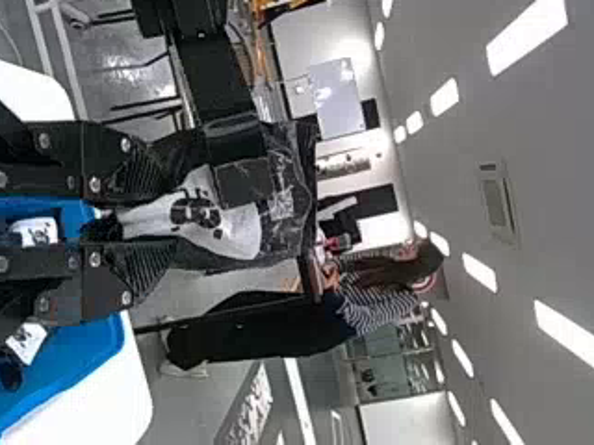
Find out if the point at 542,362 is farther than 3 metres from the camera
Yes.

